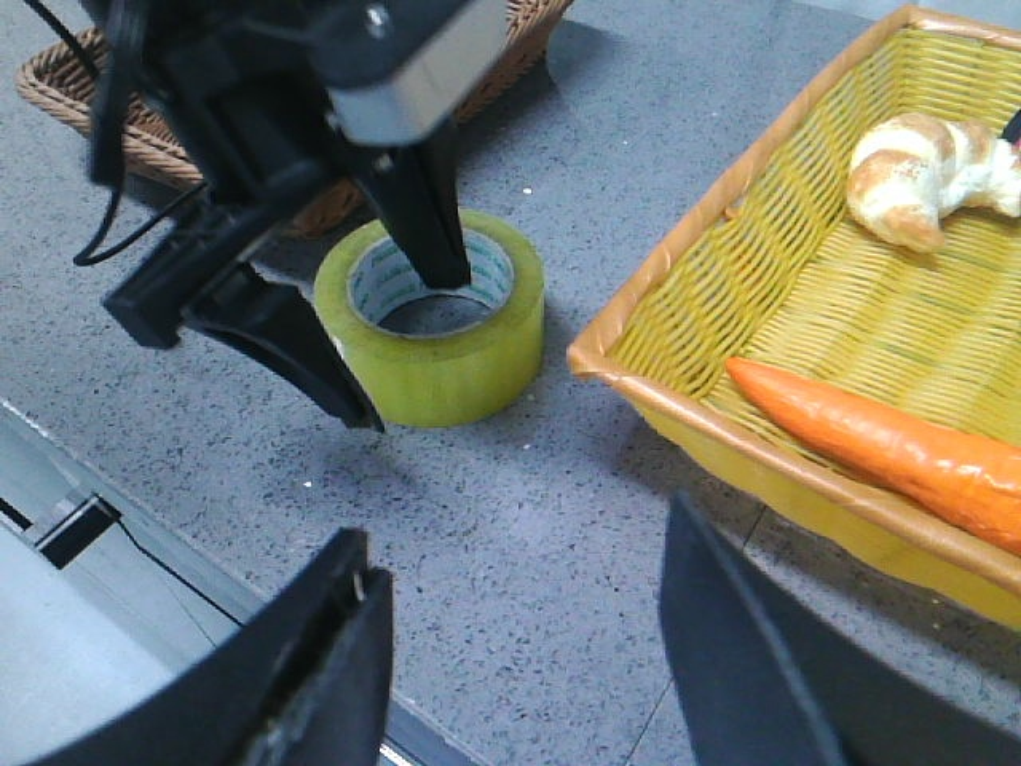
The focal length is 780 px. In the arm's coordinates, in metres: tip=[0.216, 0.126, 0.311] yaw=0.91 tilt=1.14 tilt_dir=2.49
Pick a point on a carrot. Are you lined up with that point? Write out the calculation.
Carrot: at (878, 455)
Going straight down, the gripper lands: below the picture
Error right in the picture ~ 0.139 m
Error up in the picture ~ 0.135 m
Picture right, in the arm's axes = (cos(yaw), sin(yaw)) = (cos(0.91), sin(0.91)) = (0.614, 0.790)
Picture up, in the arm's axes = (-sin(yaw), cos(yaw)) = (-0.790, 0.614)
Move = error right * picture right + error up * picture up = 0.139 * (0.614, 0.790) + 0.135 * (-0.790, 0.614) = (-0.021, 0.193) m
New position = tip + move = (0.216, 0.126) + (-0.021, 0.193) = (0.195, 0.319) m
Length of the move = sqrt((-0.021)**2 + 0.193**2) = 0.194 m
Lined up (within 0.02 m)? 0.194 >= 0.02, so no
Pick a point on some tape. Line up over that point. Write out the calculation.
Tape: at (480, 342)
Going straight down, the gripper lands: below the picture
Error right in the picture ~ -0.018 m
Error up in the picture ~ 0.196 m
Picture right, in the arm's axes = (cos(yaw), sin(yaw)) = (cos(0.91), sin(0.91)) = (0.614, 0.790)
Picture up, in the arm's axes = (-sin(yaw), cos(yaw)) = (-0.790, 0.614)
Move = error right * picture right + error up * picture up = -0.018 * (0.614, 0.790) + 0.196 * (-0.790, 0.614) = (-0.166, 0.106) m
New position = tip + move = (0.216, 0.126) + (-0.166, 0.106) = (0.050, 0.232) m
Length of the move = sqrt((-0.166)**2 + 0.106**2) = 0.197 m
Lined up before moving (within 0.02 m)? 0.197 >= 0.02, so no
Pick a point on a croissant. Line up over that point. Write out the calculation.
Croissant: at (934, 177)
Going straight down, the gripper lands: below the picture
Error right in the picture ~ 0.220 m
Error up in the picture ~ 0.307 m
Picture right, in the arm's axes = (cos(yaw), sin(yaw)) = (cos(0.91), sin(0.91)) = (0.614, 0.790)
Picture up, in the arm's axes = (-sin(yaw), cos(yaw)) = (-0.790, 0.614)
Move = error right * picture right + error up * picture up = 0.220 * (0.614, 0.790) + 0.307 * (-0.790, 0.614) = (-0.107, 0.362) m
New position = tip + move = (0.216, 0.126) + (-0.107, 0.362) = (0.109, 0.488) m
Length of the move = sqrt((-0.107)**2 + 0.362**2) = 0.377 m
Lined up before moving (within 0.02 m)? 0.377 >= 0.02, so no
